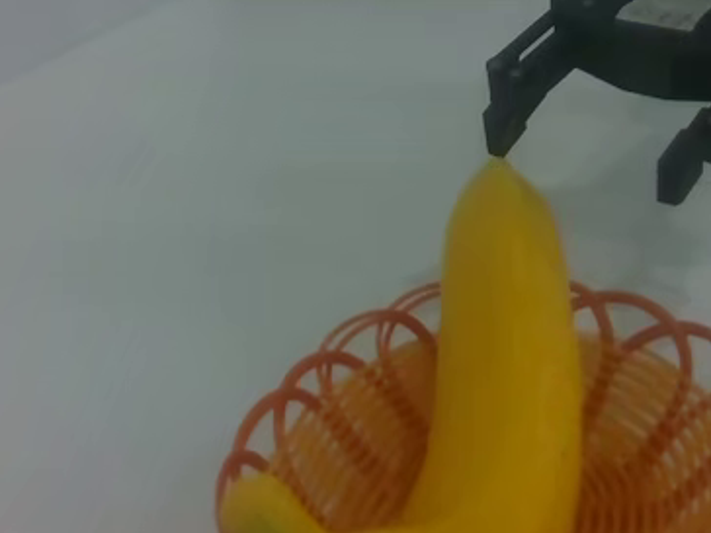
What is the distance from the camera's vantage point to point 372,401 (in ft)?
1.126

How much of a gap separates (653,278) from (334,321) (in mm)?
133

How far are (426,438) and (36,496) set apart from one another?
0.124 m

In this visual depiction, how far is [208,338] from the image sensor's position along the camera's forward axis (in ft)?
1.486

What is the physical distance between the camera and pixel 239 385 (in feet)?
1.385

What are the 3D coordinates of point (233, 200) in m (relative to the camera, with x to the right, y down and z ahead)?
(-0.059, -0.032, 0.575)

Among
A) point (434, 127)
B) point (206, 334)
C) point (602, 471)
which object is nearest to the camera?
point (602, 471)

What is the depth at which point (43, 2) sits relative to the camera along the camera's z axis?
0.751m

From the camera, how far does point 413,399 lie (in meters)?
0.349

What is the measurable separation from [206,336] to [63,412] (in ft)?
0.225

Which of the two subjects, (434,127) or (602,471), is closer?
(602,471)

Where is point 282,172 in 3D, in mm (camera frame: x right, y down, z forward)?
(-37, -48, 605)

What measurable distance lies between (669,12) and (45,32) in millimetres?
435

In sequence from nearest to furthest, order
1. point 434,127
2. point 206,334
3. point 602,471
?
point 602,471 < point 206,334 < point 434,127

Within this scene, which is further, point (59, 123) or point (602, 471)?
point (59, 123)

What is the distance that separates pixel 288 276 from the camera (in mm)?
500

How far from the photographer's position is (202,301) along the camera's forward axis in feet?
1.578

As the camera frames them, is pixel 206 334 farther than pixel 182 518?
Yes

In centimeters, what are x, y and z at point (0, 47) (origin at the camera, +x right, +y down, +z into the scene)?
(-21.5, -13.3, 71.7)

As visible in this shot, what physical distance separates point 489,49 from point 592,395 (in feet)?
1.531

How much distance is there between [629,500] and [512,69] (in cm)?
19.9

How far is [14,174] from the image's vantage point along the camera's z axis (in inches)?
23.99

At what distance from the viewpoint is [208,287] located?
1.613 ft
